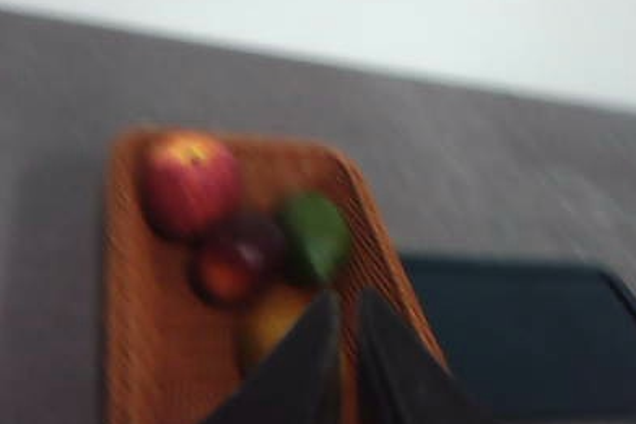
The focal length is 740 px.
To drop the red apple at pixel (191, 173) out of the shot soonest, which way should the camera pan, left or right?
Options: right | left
right
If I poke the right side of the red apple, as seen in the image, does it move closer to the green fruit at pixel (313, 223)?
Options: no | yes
no
